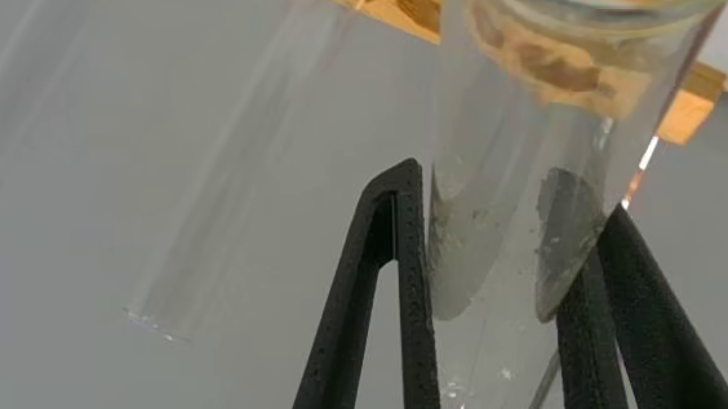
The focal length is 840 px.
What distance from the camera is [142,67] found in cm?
45.7

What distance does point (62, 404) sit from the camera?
0.443 meters

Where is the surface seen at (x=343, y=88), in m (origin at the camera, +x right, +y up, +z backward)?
(-0.009, 0.060, -0.437)

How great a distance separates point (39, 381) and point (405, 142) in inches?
9.05

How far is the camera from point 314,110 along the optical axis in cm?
43.8

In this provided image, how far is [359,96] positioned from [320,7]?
0.647 feet

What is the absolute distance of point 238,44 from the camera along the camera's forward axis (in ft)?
1.477

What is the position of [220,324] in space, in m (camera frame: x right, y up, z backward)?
(-0.073, -0.062, -0.434)

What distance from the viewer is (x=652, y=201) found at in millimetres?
405

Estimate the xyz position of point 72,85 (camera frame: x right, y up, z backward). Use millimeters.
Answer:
(-157, 64, -463)

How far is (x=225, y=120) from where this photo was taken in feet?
1.462

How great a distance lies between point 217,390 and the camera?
430 mm

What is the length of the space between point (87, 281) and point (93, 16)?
0.144m

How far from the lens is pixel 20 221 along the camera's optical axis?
459 millimetres

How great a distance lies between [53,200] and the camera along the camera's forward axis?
45.7 centimetres

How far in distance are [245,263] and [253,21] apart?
12.9cm

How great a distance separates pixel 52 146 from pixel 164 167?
0.213 feet
